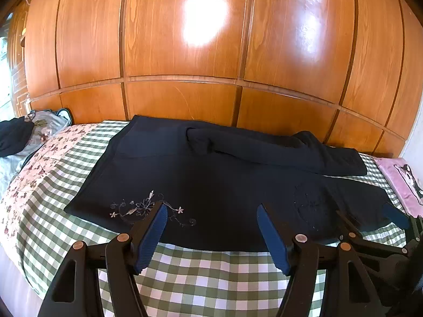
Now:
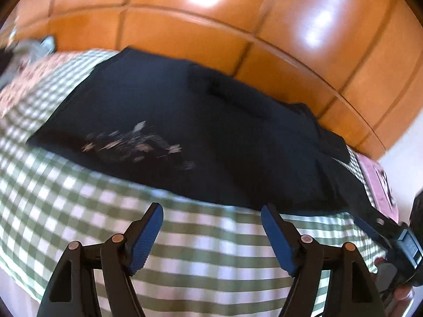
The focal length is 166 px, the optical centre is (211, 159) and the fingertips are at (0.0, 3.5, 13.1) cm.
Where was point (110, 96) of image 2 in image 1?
[126, 169]
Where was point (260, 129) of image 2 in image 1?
[259, 175]
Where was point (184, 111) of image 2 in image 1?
[186, 175]
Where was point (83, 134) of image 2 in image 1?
[109, 204]
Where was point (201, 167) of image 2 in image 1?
[203, 222]
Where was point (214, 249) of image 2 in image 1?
[214, 286]
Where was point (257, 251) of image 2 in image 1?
[255, 286]
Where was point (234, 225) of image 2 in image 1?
[233, 266]
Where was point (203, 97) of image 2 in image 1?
[203, 157]
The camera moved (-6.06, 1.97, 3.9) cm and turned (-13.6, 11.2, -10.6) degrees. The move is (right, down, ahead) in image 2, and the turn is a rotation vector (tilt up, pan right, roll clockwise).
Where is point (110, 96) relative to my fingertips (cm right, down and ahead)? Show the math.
Same point in image 1: (126, 169)
Lens distortion: too large to triangulate
Depth ≈ 22.8 cm
Right of the camera ≈ -17.1 cm
Down from the camera ≈ -10.7 cm
Offset = (right, down, depth) - fingertips = (-17.1, -10.7, 22.8) - (0.0, 3.5, 13.1) = (-17.1, -14.2, 9.7) cm
Between the fingers? no
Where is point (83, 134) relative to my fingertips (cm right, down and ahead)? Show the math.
Same point in image 1: (109, 204)
Lens distortion: too large to triangulate
Depth ≈ 17.2 cm
Right of the camera ≈ -17.2 cm
Down from the camera ≈ -3.4 cm
Offset = (right, down, depth) - fingertips = (-17.2, -3.4, 17.2) - (0.0, 3.5, 13.1) = (-17.2, -6.9, 4.1) cm
Between the fingers? no
